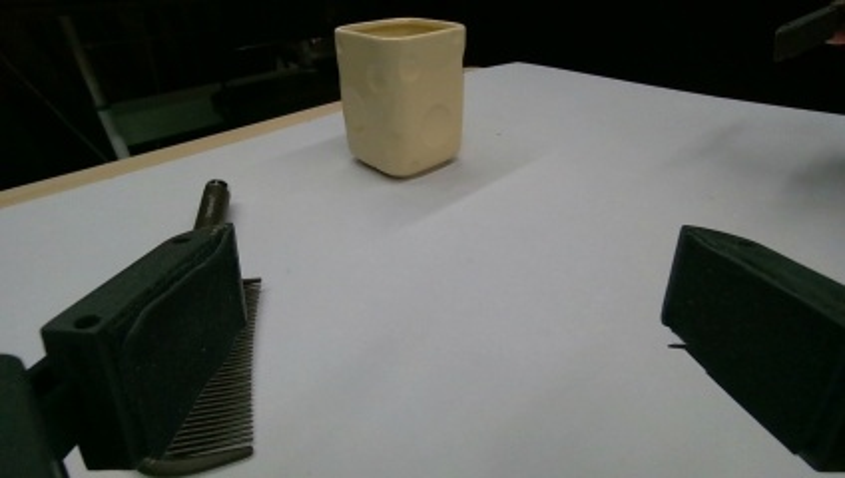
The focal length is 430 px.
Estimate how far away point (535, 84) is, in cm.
59.8
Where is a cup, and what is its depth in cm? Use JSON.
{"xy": [399, 54], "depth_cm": 29.7}
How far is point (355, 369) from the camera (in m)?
0.201
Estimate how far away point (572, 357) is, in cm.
20.4
